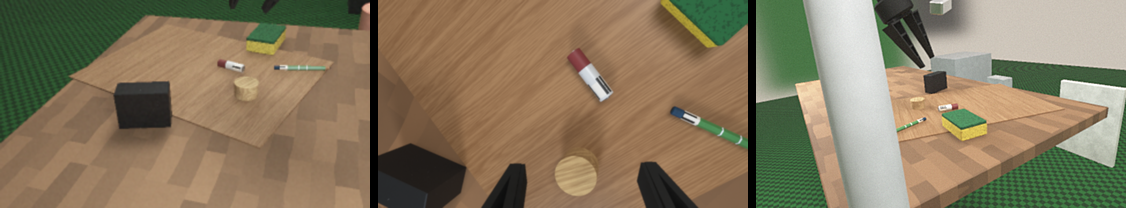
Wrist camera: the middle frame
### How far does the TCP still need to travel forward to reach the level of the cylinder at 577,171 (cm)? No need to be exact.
Approx. 8 centimetres

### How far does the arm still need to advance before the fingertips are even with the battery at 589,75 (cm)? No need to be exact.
Approx. 11 centimetres

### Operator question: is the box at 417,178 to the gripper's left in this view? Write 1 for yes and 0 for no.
1

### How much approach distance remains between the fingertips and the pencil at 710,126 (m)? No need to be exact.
Approx. 0.08 metres

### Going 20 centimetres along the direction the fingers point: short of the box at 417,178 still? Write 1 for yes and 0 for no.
0

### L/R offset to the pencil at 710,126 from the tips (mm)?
Right 114 millimetres

